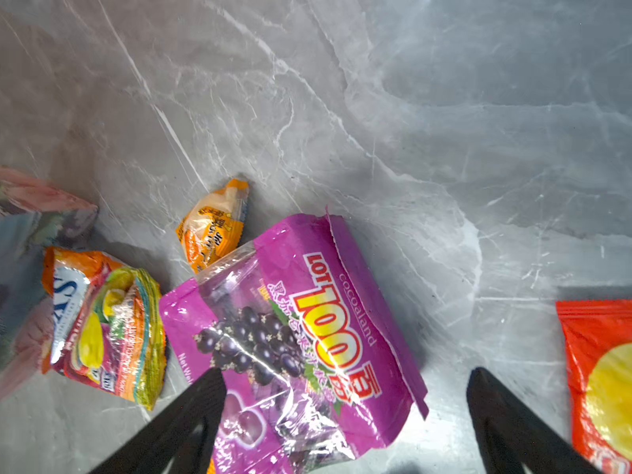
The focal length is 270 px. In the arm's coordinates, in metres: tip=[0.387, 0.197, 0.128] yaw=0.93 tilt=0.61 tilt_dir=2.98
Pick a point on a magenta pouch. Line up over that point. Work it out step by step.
Magenta pouch: pixel (281, 316)
Where the gripper would land: (382, 331)
Offset right in the image ≈ -0.058 m
Offset up in the image ≈ 0.007 m
Image right, in the arm's axes = (cos(yaw), sin(yaw)) = (cos(0.93), sin(0.93)) = (0.598, 0.802)
Image up, in the arm's axes = (-sin(yaw), cos(yaw)) = (-0.802, 0.598)
Move = offset right × image right + offset up × image up = -0.058 × (0.598, 0.802) + 0.007 × (-0.802, 0.598) = (-0.040, -0.042) m
New position = tip + move = (0.387, 0.197) + (-0.040, -0.042) = (0.347, 0.155) m
Distance to move = √((-0.040)² + (-0.042)²) = 0.058 m
Lined up before the move (within 0.02 m)? 0.058 ≥ 0.02, so no
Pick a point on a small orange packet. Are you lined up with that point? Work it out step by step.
Small orange packet: pixel (210, 229)
Where the gripper would land: (382, 331)
Offset right in the image ≈ -0.145 m
Offset up in the image ≈ 0.060 m
Image right, in the arm's axes = (cos(yaw), sin(yaw)) = (cos(0.93), sin(0.93)) = (0.598, 0.802)
Image up, in the arm's axes = (-sin(yaw), cos(yaw)) = (-0.802, 0.598)
Move = offset right × image right + offset up × image up = -0.145 × (0.598, 0.802) + 0.060 × (-0.802, 0.598) = (-0.135, -0.080) m
New position = tip + move = (0.387, 0.197) + (-0.135, -0.080) = (0.252, 0.117) m
Distance to move = √((-0.135)² + (-0.080)²) = 0.157 m
Lined up (within 0.02 m)? 0.157 ≥ 0.02, so no
